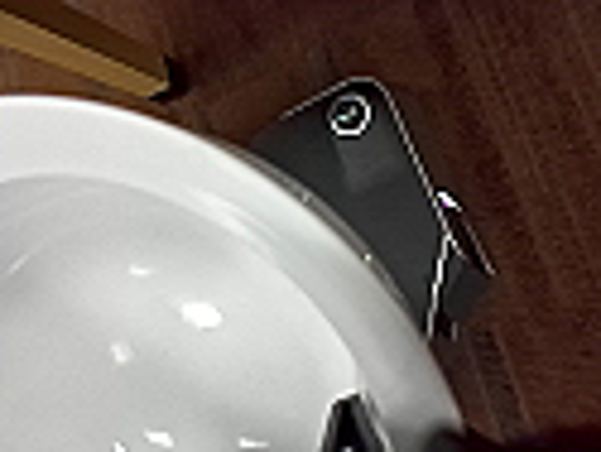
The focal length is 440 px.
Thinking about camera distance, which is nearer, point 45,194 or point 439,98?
point 45,194

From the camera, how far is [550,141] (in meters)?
0.703

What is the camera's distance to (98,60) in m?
0.837

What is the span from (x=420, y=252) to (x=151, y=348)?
0.380m

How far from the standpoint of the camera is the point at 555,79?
0.698m

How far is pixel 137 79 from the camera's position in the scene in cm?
92.4

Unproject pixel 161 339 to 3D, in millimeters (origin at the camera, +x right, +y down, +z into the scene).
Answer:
(-56, 46, 179)

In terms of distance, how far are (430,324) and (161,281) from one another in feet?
1.306

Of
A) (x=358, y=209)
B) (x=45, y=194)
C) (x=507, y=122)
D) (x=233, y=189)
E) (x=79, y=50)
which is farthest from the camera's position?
(x=79, y=50)

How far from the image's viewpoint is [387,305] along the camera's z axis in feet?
0.466

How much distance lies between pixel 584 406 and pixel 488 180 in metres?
0.405

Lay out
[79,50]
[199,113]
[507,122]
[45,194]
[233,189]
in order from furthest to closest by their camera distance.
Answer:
[199,113] > [79,50] > [507,122] > [45,194] > [233,189]

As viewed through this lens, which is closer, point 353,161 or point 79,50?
point 353,161

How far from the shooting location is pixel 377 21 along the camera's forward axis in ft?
2.719

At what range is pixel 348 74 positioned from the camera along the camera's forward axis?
85.8 cm

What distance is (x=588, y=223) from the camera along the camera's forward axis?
2.240ft

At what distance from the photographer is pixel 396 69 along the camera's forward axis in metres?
0.813

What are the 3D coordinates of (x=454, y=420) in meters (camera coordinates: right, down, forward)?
(0.049, 0.063, 0.137)

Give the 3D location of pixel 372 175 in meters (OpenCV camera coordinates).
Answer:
(0.090, -0.063, 0.534)

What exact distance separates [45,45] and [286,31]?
1.471 feet

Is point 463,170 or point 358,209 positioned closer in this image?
point 358,209

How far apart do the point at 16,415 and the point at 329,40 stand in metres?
0.852

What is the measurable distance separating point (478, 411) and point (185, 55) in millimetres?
989
